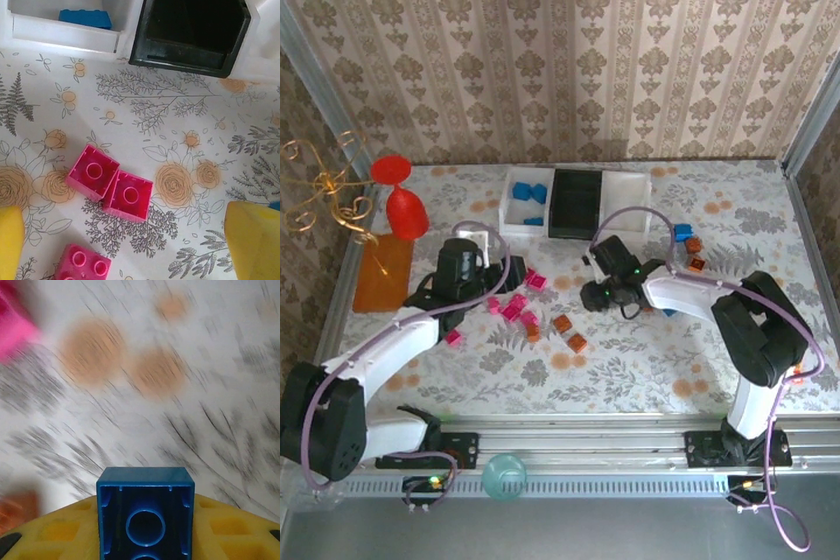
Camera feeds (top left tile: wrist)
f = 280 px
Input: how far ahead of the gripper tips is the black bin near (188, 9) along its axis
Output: 0.329 m
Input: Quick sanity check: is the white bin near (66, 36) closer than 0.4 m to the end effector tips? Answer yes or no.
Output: yes
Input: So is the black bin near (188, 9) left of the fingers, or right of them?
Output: right
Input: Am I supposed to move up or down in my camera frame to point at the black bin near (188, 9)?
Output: up
